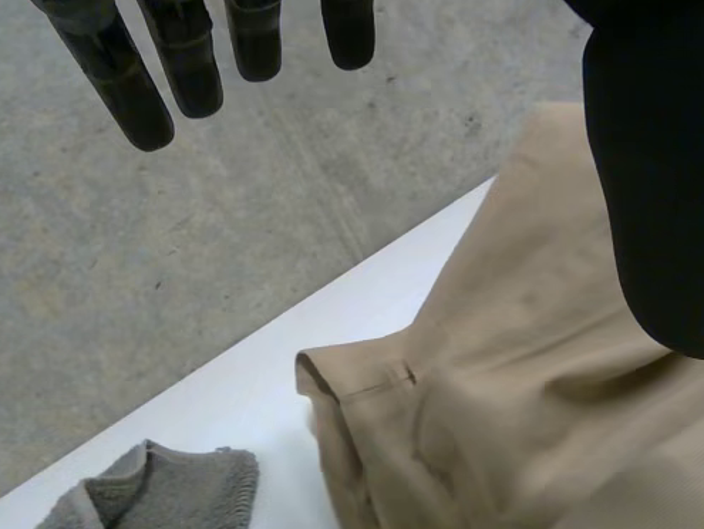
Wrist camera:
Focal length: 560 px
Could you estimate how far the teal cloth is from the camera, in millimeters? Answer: I can't spot any teal cloth.
Do you have the grey fleece cloth in sight? True or false? Answer: True.
From this vantage point, how far off is the point at (155, 275), in millimeters? Answer: About 585mm.
camera to the point at (115, 421) distance pls
I need it in millimeters. Answer: Looks like 584mm.
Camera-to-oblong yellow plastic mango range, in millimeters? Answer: I can't see the oblong yellow plastic mango here.
